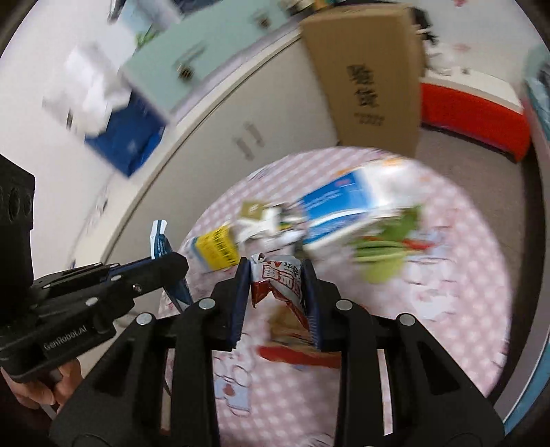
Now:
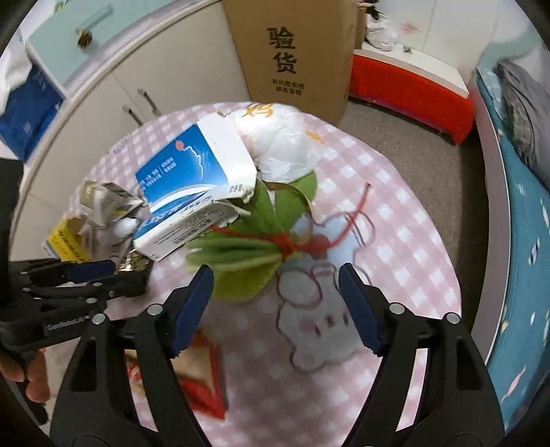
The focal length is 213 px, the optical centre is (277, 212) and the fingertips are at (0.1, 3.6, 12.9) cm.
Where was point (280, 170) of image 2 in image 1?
[404, 201]
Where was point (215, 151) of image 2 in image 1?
[370, 188]
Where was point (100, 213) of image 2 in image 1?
[272, 225]
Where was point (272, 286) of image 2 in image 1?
[399, 270]
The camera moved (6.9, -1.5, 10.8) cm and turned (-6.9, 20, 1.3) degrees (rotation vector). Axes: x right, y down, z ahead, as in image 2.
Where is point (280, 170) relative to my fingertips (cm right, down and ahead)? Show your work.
Same point in image 1: (404, 201)
Lens distortion: too large to triangulate
Estimated depth ≈ 16.8 cm
Right of the camera = (x - centre x) · depth / focal length = (280 - 277) · 16.8 / 213 = 0.2 cm
Down from the camera = (y - centre y) · depth / focal length = (170 - 212) · 16.8 / 213 = -3.3 cm
Offset = (right, down, depth) - fingertips = (0.2, -3.3, 16.8) - (0.1, 3.6, 12.9) = (0.1, -6.9, 3.9) cm
Would closing now pinch that exact spot? no
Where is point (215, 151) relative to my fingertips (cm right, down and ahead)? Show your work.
Same point in image 1: (370, 188)
Lens distortion: too large to triangulate
Estimated depth ≈ 15.2 cm
Right of the camera ≈ -4.7 cm
Down from the camera ≈ -4.6 cm
Offset = (right, down, depth) - fingertips = (-4.7, -4.6, 15.2) - (0.1, 3.6, 12.9) = (-4.8, -8.2, 2.3) cm
Would closing now pinch that exact spot? no
